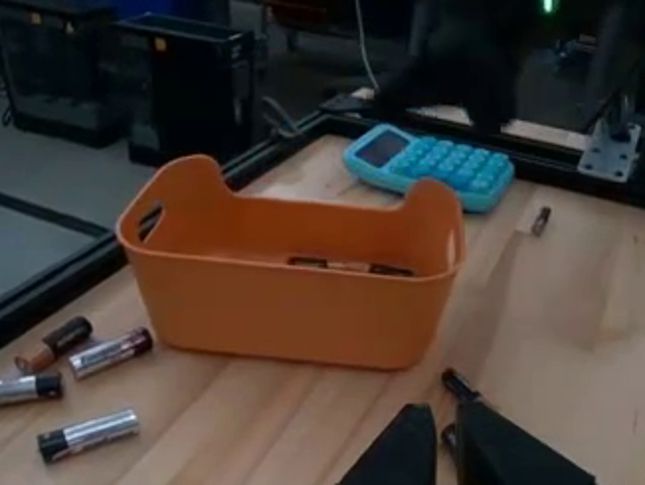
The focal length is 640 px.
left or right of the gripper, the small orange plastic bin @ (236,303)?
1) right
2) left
2)

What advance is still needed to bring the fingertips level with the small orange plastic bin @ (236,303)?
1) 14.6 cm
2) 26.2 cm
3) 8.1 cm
2)

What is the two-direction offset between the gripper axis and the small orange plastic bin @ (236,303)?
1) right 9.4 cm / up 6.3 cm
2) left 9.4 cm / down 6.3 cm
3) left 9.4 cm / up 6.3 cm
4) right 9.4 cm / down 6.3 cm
2)

